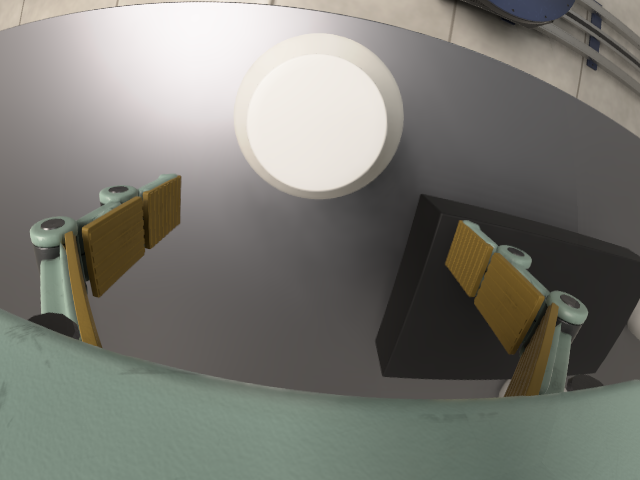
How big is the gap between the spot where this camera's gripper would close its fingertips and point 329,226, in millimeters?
158

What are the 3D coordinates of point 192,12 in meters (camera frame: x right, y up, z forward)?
(-0.132, 0.235, 0.265)

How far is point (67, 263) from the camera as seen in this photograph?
0.081m

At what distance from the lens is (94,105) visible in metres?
0.298

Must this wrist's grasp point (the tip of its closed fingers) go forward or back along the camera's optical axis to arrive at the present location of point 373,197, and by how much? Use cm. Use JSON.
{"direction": "forward", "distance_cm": 14.5}

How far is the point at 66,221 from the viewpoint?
4.06 inches

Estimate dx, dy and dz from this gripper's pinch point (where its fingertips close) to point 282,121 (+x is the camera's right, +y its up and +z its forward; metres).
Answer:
(-0.012, 0.029, -0.092)

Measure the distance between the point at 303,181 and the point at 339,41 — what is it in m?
0.106

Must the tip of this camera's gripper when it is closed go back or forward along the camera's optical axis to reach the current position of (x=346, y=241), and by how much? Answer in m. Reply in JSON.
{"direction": "forward", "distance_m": 0.165}

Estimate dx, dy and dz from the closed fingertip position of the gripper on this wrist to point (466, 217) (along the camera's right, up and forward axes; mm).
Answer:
(120, 6, 50)

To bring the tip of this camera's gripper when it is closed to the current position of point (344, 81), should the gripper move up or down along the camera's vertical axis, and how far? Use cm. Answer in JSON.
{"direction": "up", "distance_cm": 4.1}

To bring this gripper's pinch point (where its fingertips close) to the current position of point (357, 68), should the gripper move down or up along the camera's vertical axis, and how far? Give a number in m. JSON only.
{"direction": "up", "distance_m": 0.046}

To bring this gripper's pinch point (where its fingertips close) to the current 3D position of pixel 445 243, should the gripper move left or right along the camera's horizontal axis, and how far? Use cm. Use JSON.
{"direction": "right", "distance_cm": 10.3}

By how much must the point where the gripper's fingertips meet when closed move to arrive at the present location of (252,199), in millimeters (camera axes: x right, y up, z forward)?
(-72, 31, 146)

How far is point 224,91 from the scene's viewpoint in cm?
30.0

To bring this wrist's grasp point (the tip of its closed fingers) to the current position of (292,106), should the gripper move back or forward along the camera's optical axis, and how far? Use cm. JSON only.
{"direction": "back", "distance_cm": 9.4}

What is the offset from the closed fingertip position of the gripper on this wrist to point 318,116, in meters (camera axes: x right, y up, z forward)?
(0.000, 0.030, -0.093)

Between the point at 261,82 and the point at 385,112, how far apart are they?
0.144 feet

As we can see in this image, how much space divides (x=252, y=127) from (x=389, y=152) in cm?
10.5

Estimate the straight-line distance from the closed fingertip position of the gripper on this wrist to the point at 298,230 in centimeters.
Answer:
16.1
